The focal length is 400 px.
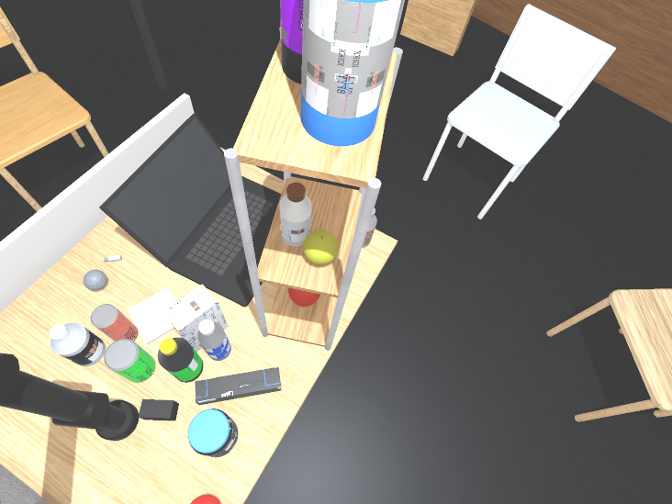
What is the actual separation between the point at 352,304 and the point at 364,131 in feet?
2.13

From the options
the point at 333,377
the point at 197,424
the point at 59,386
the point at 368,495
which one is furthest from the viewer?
the point at 333,377

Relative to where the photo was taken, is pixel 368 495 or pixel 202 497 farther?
pixel 368 495

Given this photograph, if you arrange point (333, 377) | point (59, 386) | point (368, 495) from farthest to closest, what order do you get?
point (333, 377)
point (368, 495)
point (59, 386)

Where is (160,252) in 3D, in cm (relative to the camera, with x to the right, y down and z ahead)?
(-44.4, 0.0, 99.5)

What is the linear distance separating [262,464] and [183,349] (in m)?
0.30

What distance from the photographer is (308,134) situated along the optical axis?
44.8 centimetres

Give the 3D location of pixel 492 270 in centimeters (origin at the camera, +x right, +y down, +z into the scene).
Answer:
(81.3, 9.5, 206.3)

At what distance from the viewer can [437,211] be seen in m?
2.22

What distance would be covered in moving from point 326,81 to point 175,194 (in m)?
0.76

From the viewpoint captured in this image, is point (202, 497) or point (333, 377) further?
point (333, 377)

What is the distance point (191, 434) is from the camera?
733 mm

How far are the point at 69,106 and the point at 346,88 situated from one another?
1857 millimetres

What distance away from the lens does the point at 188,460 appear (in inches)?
32.26

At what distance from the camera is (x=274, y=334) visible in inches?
37.62

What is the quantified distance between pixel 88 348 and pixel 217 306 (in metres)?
0.29

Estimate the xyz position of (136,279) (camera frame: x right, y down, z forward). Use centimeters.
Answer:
(-50.8, 7.0, 100.2)

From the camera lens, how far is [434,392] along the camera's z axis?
1728mm

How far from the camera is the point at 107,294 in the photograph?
0.98m

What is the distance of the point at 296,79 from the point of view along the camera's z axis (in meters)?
0.48

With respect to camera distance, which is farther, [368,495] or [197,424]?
[368,495]

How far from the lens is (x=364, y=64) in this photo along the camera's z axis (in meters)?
0.36

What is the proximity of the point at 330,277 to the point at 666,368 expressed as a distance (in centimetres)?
140.1
